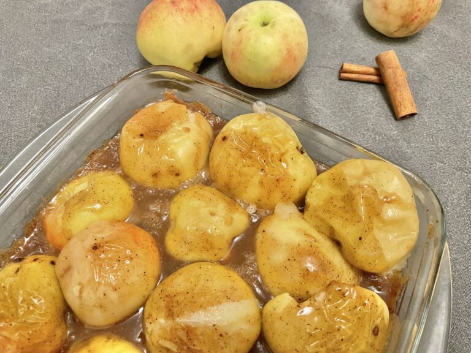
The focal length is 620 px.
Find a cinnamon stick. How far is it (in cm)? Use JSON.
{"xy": [396, 85], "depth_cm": 51.2}
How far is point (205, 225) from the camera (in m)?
0.384
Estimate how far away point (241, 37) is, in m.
0.485
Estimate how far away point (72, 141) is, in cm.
43.0
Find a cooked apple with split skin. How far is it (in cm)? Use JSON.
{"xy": [365, 212], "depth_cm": 37.5}
